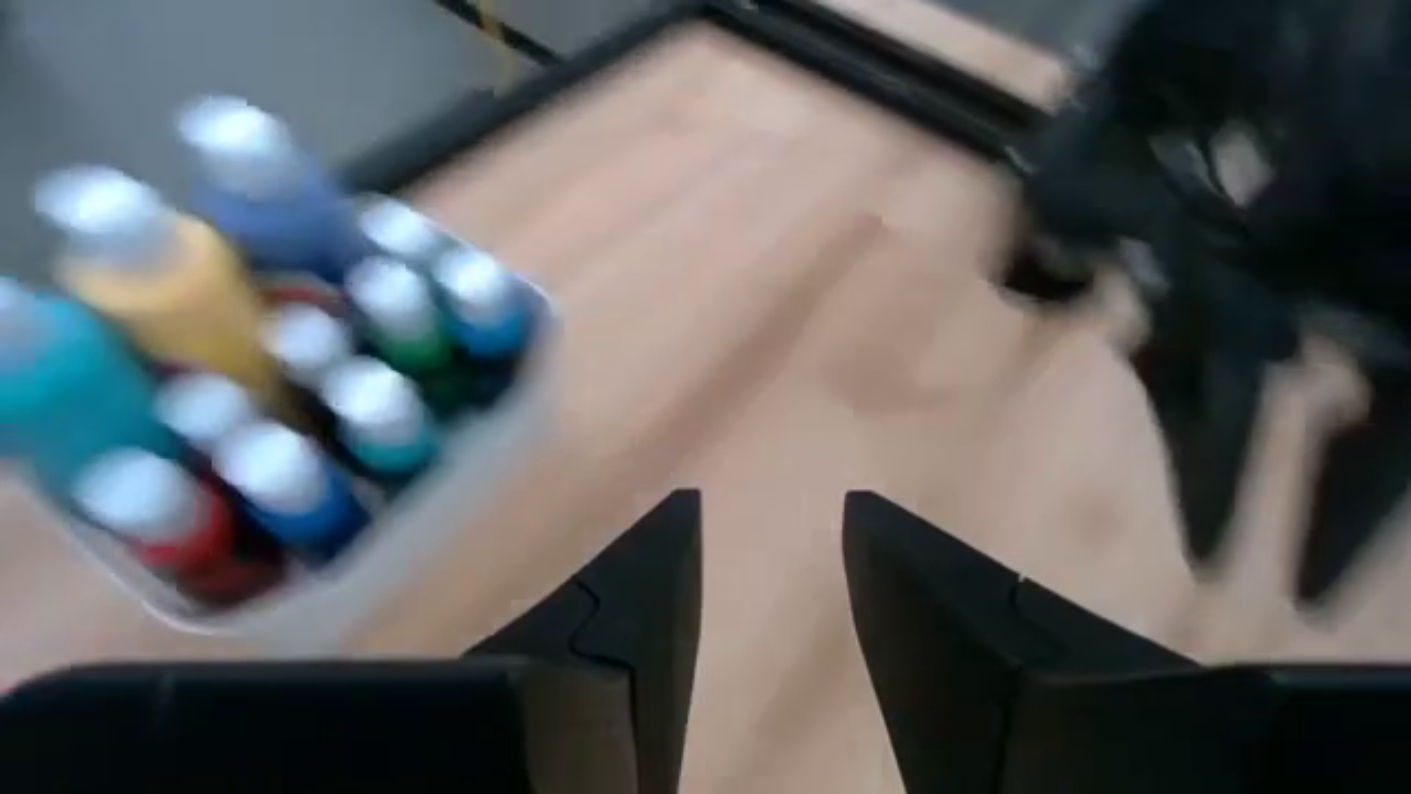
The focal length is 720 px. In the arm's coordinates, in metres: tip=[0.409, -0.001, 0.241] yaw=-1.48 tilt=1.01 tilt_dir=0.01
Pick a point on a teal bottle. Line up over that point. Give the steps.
Teal bottle: at (76, 382)
Spot straight below the gripper: below the picture
Gap right in the picture ≈ -0.209 m
Gap up in the picture ≈ 0.097 m
Picture right, in the arm's axes = (cos(yaw), sin(yaw)) = (cos(-1.48), sin(-1.48)) = (0.091, -0.996)
Picture up, in the arm's axes = (-sin(yaw), cos(yaw)) = (0.996, 0.091)
Move = gap right * picture right + gap up * picture up = -0.209 * (0.091, -0.996) + 0.097 * (0.996, 0.091) = (0.078, 0.217) m
New position = tip + move = (0.409, -0.001) + (0.078, 0.217) = (0.487, 0.216) m
Length of the move = sqrt(0.078^2 + 0.217^2) = 0.231 m
Already lined up (within 0.02 m)? 0.231 >= 0.02, so no
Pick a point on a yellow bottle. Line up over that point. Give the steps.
Yellow bottle: at (148, 265)
Spot straight below the gripper: below the picture
Gap right in the picture ≈ -0.199 m
Gap up in the picture ≈ 0.140 m
Picture right, in the arm's axes = (cos(yaw), sin(yaw)) = (cos(-1.48), sin(-1.48)) = (0.091, -0.996)
Picture up, in the arm's axes = (-sin(yaw), cos(yaw)) = (0.996, 0.091)
Move = gap right * picture right + gap up * picture up = -0.199 * (0.091, -0.996) + 0.140 * (0.996, 0.091) = (0.121, 0.211) m
New position = tip + move = (0.409, -0.001) + (0.121, 0.211) = (0.530, 0.210) m
Length of the move = sqrt(0.121^2 + 0.211^2) = 0.243 m
Already lined up (within 0.02 m)? 0.243 >= 0.02, so no
